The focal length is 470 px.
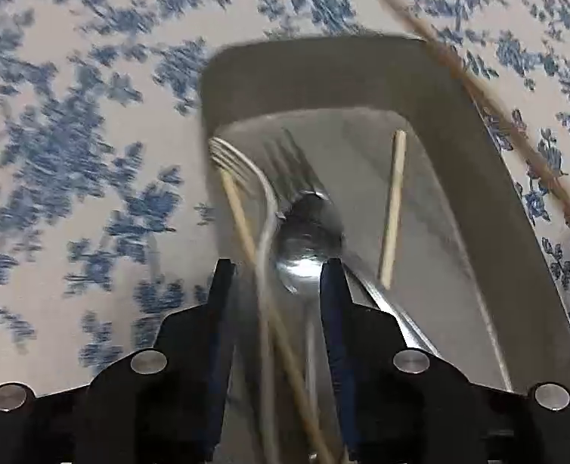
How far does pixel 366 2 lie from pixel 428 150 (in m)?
0.134

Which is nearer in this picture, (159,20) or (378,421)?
(378,421)

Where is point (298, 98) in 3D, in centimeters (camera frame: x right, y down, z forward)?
(0.7, -6.9, 23.2)

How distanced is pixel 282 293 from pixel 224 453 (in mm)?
74

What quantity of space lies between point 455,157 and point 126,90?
182mm

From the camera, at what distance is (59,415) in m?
0.074

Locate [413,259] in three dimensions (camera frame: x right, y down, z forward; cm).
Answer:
(6.1, 1.4, 21.6)

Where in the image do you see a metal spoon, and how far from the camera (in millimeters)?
(308, 248), 202 millimeters

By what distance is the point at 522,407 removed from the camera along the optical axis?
72 mm

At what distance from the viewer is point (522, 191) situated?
0.241 m

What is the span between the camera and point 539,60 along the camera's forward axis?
294 mm

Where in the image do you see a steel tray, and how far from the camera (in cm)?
[326, 51], 20.8 cm

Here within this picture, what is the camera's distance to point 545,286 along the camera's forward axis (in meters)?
0.163

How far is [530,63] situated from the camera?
290 millimetres

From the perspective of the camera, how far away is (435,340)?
0.200 metres

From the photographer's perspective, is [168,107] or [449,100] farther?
[168,107]

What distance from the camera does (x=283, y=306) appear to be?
200 mm

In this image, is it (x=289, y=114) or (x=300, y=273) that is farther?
(x=289, y=114)

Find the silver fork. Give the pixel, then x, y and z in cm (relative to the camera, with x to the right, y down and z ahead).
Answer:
(240, 173), at (-2.2, -2.8, 22.4)

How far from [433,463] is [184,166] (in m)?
0.193
